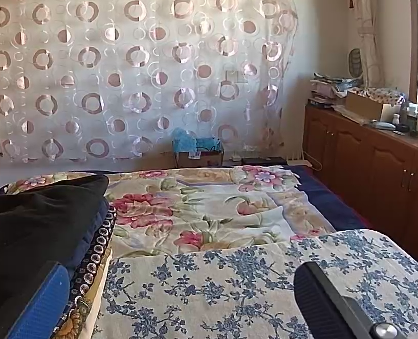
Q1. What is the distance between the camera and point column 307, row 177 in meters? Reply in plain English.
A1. It's roughly 1.61 meters from the lens.

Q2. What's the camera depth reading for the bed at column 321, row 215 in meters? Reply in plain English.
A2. About 1.20 meters from the camera.

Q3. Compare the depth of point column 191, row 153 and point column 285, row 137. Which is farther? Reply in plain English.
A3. Point column 285, row 137 is the farther one.

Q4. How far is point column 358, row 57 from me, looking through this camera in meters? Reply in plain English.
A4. Looks like 2.19 meters.

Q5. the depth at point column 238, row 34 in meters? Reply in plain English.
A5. Roughly 2.12 meters from the viewpoint.

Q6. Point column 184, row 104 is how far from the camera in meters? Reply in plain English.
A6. Maybe 2.21 meters.

